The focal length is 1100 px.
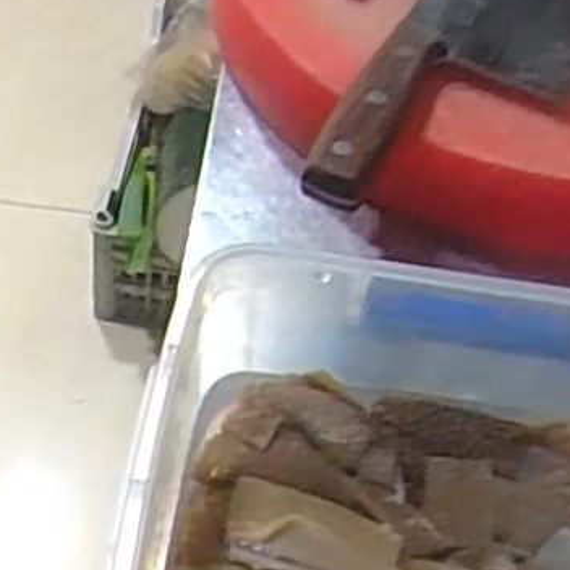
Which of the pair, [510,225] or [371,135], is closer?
[371,135]

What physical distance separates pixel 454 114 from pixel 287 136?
99mm

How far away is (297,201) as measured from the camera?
1.863 ft

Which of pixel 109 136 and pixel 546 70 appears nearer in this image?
pixel 546 70

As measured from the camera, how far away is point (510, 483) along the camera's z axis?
0.44 m

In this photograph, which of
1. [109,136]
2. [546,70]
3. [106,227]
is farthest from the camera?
[109,136]

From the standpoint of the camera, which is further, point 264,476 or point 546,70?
point 546,70

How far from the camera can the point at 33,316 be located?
56.64 inches

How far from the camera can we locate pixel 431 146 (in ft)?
1.71

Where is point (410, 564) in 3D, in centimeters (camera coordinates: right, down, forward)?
(4.7, 10.5, 41.4)

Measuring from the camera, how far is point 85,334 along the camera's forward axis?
4.706 ft

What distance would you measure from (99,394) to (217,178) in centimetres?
86.7

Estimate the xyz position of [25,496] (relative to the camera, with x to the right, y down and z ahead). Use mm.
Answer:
(-314, 256, 1308)

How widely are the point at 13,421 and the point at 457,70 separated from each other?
0.95m

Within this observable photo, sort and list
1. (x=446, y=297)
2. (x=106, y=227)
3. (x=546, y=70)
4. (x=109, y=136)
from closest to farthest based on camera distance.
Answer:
(x=446, y=297), (x=546, y=70), (x=106, y=227), (x=109, y=136)

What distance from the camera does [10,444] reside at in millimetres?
1340

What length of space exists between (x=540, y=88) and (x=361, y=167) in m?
0.12

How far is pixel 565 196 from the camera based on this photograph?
1.770 feet

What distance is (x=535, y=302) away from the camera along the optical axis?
16.32 inches

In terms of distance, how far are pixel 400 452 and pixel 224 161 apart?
205 mm

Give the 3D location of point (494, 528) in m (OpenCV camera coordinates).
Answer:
(0.080, 0.093, 0.425)

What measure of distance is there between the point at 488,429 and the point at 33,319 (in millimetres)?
1071

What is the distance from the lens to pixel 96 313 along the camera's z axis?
1441 mm
